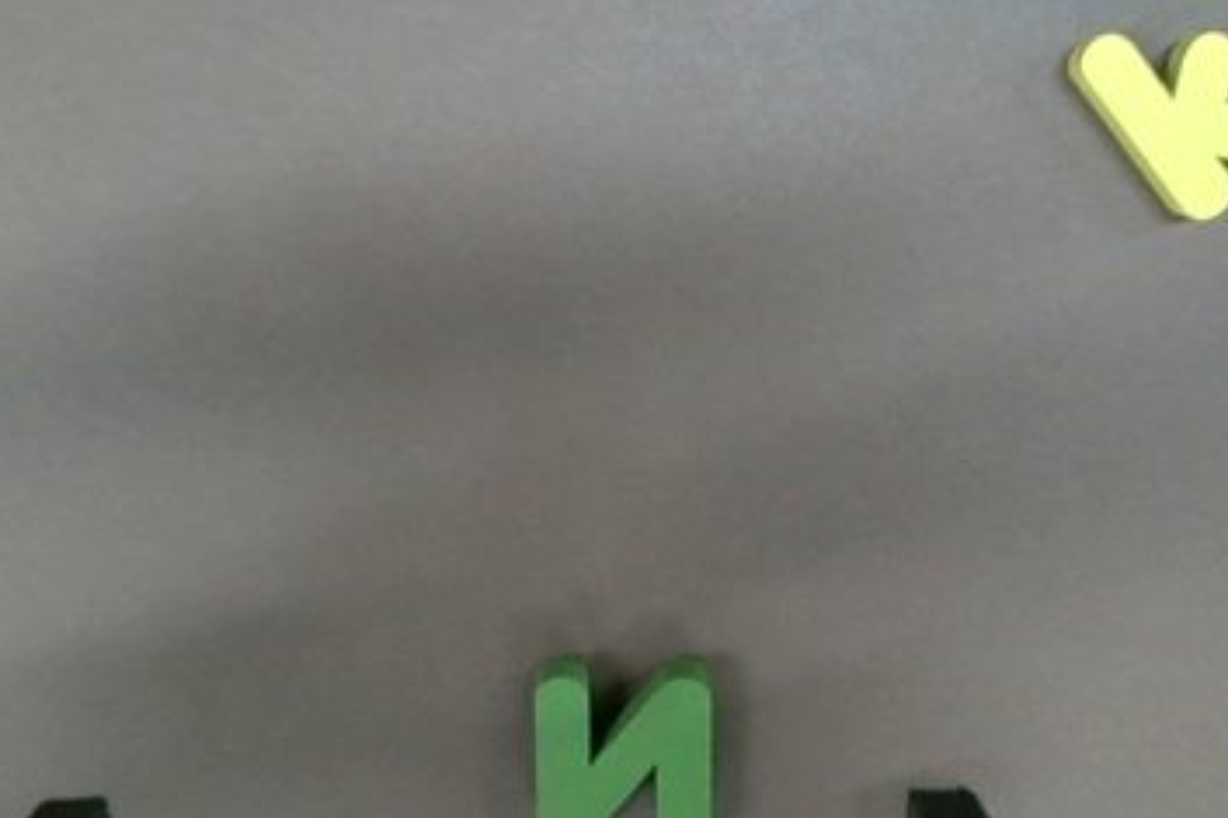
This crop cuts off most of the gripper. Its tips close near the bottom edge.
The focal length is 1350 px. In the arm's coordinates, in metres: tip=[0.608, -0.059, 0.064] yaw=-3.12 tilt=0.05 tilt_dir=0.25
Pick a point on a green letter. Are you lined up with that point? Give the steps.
Green letter: pixel (659, 739)
Where the gripper would land: (554, 626)
Offset right in the picture ≈ 0.018 m
Offset up in the picture ≈ -0.017 m
Picture right, in the arm's axes = (cos(yaw), sin(yaw)) = (cos(-3.12), sin(-3.12)) = (-1.000, -0.022)
Picture up, in the arm's axes = (-sin(yaw), cos(yaw)) = (0.022, -1.000)
Move = offset right × picture right + offset up × picture up = 0.018 × (-1.000, -0.022) + (-0.017) × (0.022, -1.000) = (-0.018, 0.017) m
Goal = tip + move = (0.608, -0.059) + (-0.018, 0.017) = (0.590, -0.042) m
Distance to move = √((-0.018)² + 0.017²) = 0.025 m
Lined up (within 0.02 m)? 0.025 ≥ 0.02, so no
